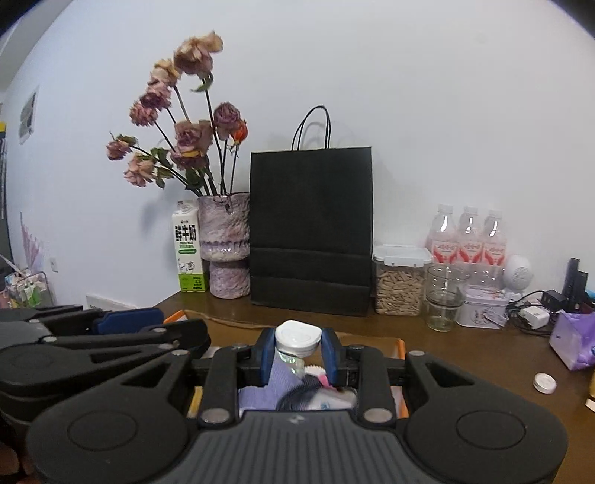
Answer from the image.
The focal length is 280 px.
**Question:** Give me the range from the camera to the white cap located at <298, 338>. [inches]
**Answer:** approximately 5.5 in

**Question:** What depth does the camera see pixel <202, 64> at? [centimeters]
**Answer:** approximately 34.1 cm

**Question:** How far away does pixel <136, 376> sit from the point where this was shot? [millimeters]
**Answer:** approximately 68 mm

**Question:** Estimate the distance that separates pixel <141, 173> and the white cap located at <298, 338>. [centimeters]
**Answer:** approximately 55.4 cm

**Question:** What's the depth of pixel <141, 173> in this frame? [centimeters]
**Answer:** approximately 50.4 cm

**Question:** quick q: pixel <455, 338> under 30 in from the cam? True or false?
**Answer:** true

